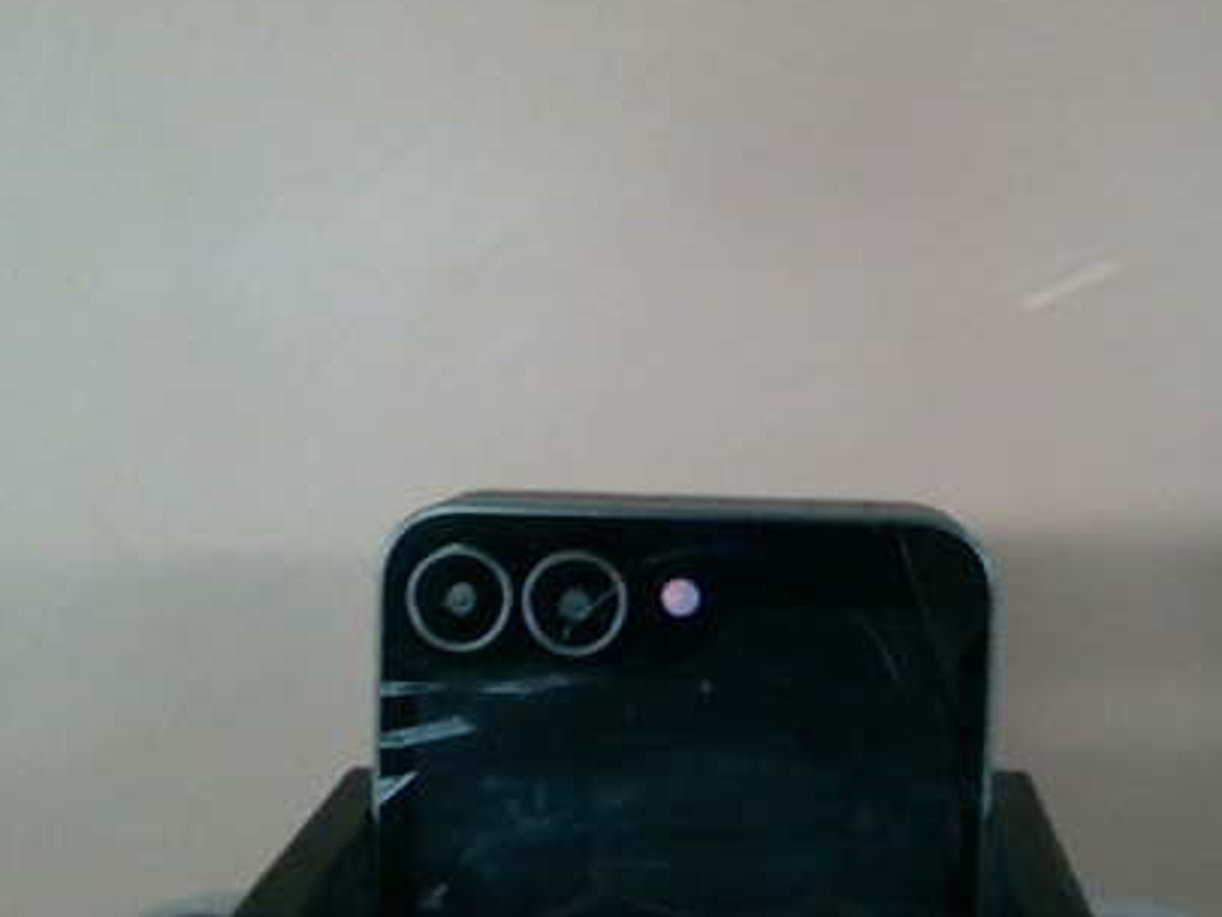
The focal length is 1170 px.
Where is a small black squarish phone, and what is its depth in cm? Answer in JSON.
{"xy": [683, 728], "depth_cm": 14.2}
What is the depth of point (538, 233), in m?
0.246
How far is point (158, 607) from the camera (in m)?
0.240
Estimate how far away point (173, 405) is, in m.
0.241
